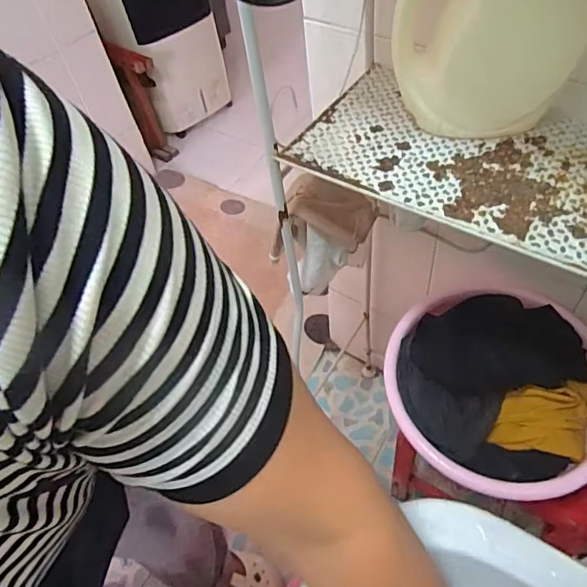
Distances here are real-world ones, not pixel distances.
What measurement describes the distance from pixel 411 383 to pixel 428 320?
0.109 metres

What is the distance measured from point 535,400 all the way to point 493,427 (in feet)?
0.234

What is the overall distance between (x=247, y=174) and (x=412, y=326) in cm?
110.1

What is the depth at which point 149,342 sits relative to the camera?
0.155 m

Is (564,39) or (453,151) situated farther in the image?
(453,151)

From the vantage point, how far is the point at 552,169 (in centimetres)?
48.2

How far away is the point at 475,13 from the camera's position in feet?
1.460

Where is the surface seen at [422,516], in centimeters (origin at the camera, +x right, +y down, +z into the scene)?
(11.1, 18.4, 41.8)

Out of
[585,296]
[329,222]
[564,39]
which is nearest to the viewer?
[564,39]

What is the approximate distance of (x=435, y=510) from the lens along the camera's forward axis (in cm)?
41.8

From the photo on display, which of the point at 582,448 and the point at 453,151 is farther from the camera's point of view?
the point at 582,448

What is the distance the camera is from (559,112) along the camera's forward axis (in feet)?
1.752

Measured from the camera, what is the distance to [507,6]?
1.416 feet

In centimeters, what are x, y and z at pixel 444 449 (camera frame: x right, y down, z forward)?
(21.8, 21.6, 69.6)

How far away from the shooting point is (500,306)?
29.84 inches

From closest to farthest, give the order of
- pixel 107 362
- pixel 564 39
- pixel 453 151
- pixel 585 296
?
pixel 107 362 < pixel 564 39 < pixel 453 151 < pixel 585 296

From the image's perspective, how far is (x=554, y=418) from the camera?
2.231 feet

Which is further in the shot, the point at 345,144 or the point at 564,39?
the point at 345,144

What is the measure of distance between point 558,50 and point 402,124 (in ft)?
0.593

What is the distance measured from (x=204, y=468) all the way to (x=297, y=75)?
925mm

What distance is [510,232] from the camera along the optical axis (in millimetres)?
440

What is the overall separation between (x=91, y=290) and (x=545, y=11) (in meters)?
0.491

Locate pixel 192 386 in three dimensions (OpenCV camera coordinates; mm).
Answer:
(-33, 31, 176)
